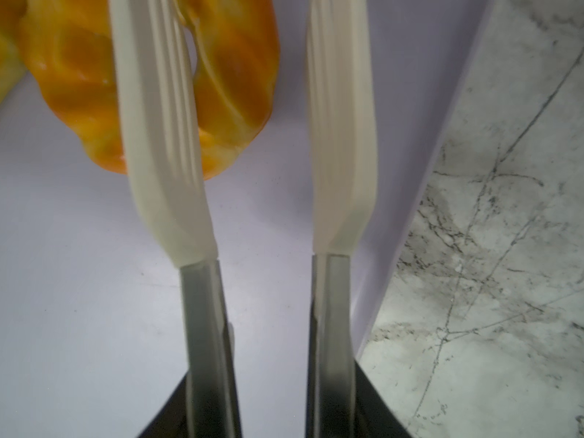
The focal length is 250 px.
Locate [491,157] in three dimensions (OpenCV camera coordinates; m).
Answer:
(0.101, -0.030, 0.131)

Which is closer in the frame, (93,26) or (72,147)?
(93,26)

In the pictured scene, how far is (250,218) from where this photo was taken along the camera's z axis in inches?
5.19

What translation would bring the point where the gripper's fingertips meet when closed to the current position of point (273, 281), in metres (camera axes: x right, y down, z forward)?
(-0.004, -0.014, 0.047)

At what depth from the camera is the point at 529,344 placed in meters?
0.162

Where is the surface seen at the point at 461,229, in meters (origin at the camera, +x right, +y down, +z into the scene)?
(0.092, 0.005, 0.141)

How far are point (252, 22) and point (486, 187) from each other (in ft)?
0.445

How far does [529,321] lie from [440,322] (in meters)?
0.051

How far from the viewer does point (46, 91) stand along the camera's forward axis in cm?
8.8

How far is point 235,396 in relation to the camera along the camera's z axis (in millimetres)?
67

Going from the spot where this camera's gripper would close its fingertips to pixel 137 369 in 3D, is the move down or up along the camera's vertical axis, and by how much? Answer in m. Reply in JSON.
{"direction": "down", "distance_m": 0.046}

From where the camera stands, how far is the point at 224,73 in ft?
0.285

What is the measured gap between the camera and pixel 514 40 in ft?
0.382

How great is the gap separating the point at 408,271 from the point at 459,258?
0.028 metres

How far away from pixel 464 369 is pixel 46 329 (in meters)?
0.268

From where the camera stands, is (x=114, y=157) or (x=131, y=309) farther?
(x=131, y=309)

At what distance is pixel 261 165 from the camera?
124mm

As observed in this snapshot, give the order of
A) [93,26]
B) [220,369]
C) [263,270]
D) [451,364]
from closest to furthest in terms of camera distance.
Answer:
[220,369], [93,26], [263,270], [451,364]

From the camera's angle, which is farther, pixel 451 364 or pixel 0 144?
pixel 451 364

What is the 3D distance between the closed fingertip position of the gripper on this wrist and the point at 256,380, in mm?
85

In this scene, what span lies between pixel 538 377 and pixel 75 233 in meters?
0.293

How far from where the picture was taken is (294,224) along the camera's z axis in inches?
5.25

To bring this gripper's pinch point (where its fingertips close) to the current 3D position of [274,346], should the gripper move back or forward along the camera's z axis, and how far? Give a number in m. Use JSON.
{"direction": "forward", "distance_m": 0.059}

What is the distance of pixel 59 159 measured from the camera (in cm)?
12.0

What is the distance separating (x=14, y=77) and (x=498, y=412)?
1.088 ft

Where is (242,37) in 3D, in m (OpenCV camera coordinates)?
(-0.018, -0.062, 0.086)

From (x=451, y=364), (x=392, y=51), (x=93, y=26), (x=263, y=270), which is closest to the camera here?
(x=93, y=26)
